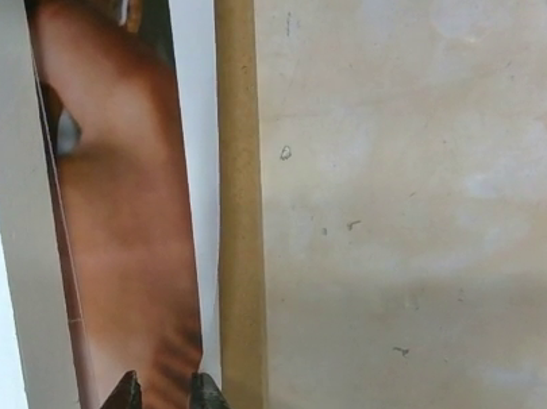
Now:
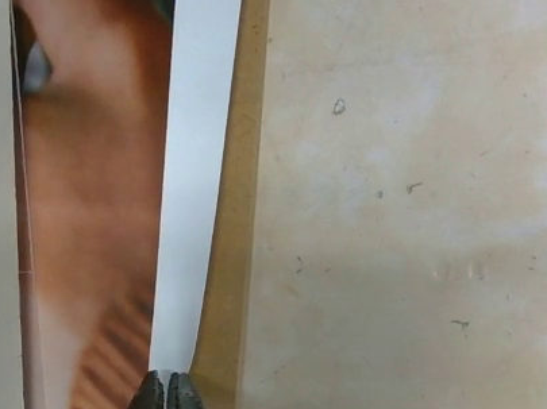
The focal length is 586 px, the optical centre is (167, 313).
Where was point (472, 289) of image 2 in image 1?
[409, 319]
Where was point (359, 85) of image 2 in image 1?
[302, 134]
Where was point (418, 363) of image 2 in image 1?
[365, 387]
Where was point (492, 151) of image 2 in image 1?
[419, 193]
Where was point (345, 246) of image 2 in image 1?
[296, 278]
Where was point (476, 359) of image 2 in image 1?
[416, 384]
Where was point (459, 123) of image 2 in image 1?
[389, 167]
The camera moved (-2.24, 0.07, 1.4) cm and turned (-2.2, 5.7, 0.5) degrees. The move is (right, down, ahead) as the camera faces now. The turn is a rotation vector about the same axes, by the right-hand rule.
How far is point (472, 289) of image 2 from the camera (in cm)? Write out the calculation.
Same point in image 1: (409, 319)
Lens distortion: small
Without the rotation = (409, 319) rotated by (2.2, -5.7, -0.5) degrees = (343, 295)
Parallax in x = 343 - 472 = -129 px
Pixels from centre = 343 - 167 = 176 px
Depth = (focal length * move right - pixels from centre * move ahead) / parallax = (586 * (-2.24) - 176 * 1.4) / (-129) = (-1312.64 - 246.4) / (-129) = -1559.04 / (-129) = 12.1 cm
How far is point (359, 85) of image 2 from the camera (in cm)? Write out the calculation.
Same point in image 1: (302, 134)
Lens distortion: small
Without the rotation = (302, 134) rotated by (2.2, -5.7, -0.5) degrees = (241, 112)
Parallax in x = 241 - 359 = -118 px
Pixels from centre = 241 - 167 = 74 px
Depth = (focal length * move right - pixels from centre * move ahead) / parallax = (586 * (-2.24) - 74 * 1.4) / (-118) = (-1312.64 - 103.6) / (-118) = -1416.24 / (-118) = 12.0 cm
